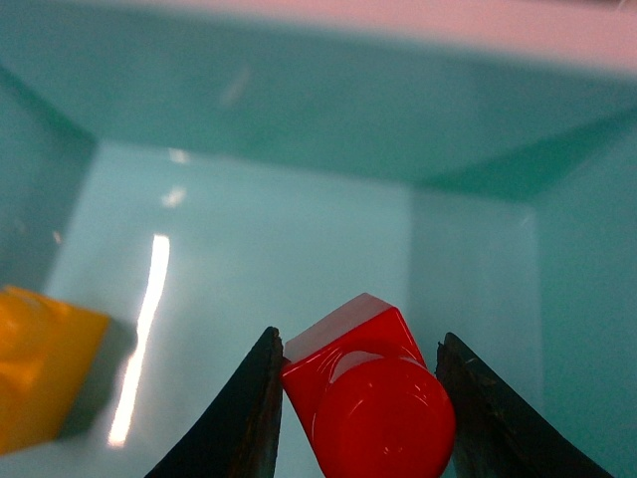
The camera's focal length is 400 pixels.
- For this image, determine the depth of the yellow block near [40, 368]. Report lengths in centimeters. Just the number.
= 16.0
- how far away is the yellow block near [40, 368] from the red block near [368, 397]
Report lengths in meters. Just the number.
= 0.152
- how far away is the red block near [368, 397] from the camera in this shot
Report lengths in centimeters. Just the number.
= 7.1
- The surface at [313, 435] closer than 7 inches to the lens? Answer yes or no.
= yes
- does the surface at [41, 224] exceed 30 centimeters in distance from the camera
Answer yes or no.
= no
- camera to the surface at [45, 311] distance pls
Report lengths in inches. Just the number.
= 6.2
